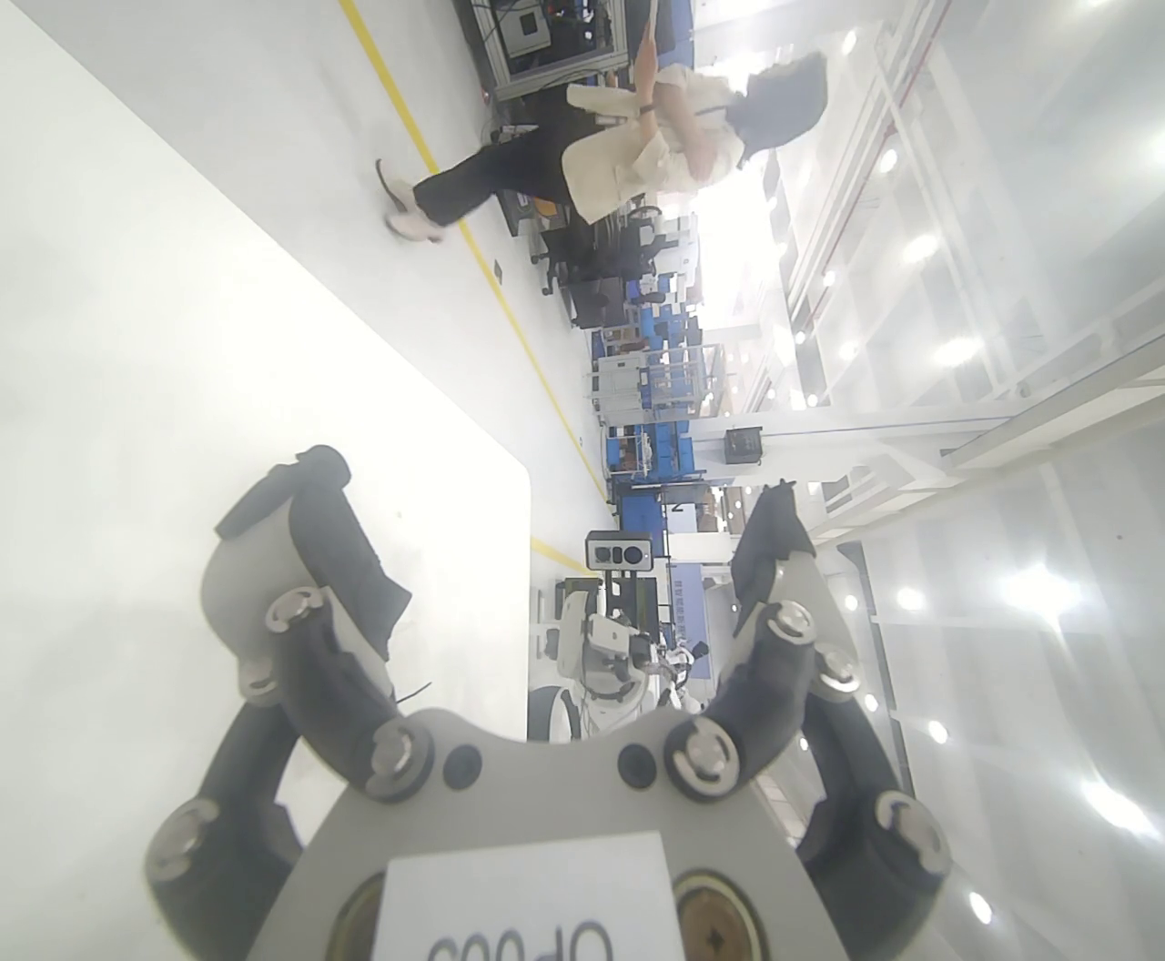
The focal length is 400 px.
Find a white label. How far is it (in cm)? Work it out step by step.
Pixel: (517, 895)
Endpoints: (380, 896), (673, 896)
Size in pixels = 673 − 380 = 293 px
True size ≈ 3.9 cm
Depth = focal length × true size ÷ size in pixels = 400 × 3.9 ÷ 293 = 5.3 cm
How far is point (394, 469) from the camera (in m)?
0.451
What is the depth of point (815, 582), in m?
0.098
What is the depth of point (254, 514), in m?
0.098
